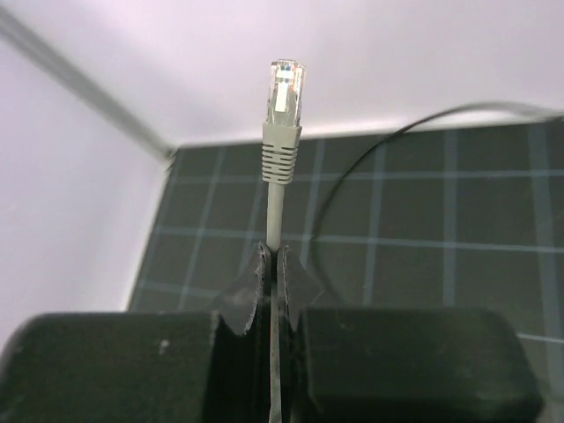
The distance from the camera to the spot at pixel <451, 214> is 19.2 inches.
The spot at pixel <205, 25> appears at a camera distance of 18.0 inches.
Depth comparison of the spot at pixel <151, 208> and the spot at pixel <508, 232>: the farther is the spot at pixel <151, 208>.
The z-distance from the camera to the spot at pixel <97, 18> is 18.7 inches.
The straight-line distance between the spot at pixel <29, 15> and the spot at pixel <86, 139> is 7.7 inches.
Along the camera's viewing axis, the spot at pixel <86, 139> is 24.2 inches out.
